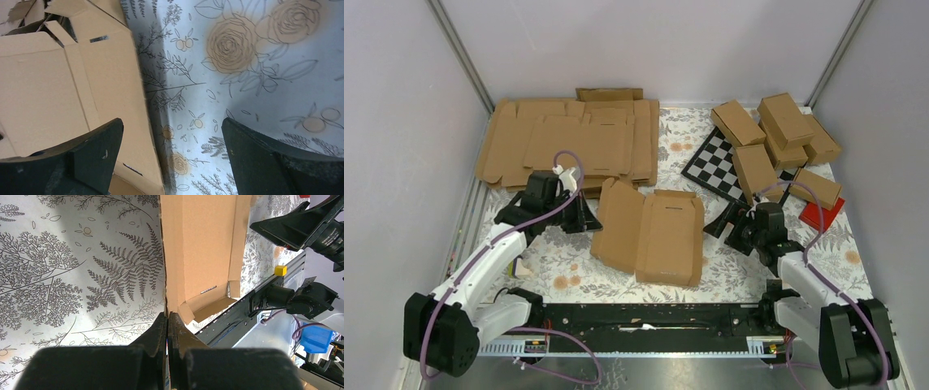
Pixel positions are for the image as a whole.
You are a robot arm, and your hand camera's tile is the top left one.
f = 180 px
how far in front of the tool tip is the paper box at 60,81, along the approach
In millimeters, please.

107 millimeters.

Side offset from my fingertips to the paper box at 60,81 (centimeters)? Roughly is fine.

Left by 17 centimeters.

